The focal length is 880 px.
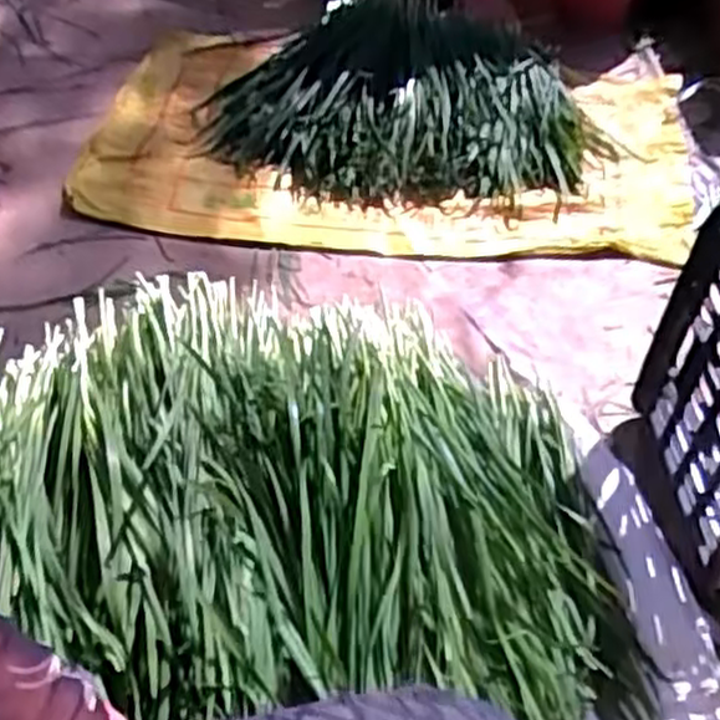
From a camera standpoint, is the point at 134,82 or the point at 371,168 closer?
the point at 371,168

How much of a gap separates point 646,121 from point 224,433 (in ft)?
3.365

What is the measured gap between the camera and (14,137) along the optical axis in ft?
4.276

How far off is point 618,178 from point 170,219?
2.282 ft

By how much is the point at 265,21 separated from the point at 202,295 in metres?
0.999

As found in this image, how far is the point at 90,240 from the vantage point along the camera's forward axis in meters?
1.190

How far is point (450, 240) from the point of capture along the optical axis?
125.7 centimetres

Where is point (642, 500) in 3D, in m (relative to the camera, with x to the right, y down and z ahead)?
(0.300, 0.149, 0.924)

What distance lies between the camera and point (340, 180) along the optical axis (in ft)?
4.213

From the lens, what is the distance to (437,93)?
50.93 inches

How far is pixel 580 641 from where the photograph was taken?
79.6 centimetres

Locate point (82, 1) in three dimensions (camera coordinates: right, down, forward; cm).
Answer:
(-49.1, -63.5, 156.8)

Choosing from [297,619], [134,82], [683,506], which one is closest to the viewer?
[297,619]

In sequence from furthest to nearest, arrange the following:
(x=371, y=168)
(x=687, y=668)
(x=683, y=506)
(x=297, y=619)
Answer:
(x=371, y=168)
(x=683, y=506)
(x=687, y=668)
(x=297, y=619)

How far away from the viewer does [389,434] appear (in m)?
0.786

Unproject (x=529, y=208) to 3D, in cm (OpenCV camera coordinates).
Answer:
(25.1, -22.5, 129.9)

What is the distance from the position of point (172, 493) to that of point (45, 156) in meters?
0.746

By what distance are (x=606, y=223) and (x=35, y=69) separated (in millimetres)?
912

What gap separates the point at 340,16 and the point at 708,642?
107.1 cm

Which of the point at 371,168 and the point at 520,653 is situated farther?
the point at 371,168

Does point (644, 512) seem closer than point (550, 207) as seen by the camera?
Yes

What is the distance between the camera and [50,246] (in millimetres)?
1179

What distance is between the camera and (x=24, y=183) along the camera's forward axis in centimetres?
124.8
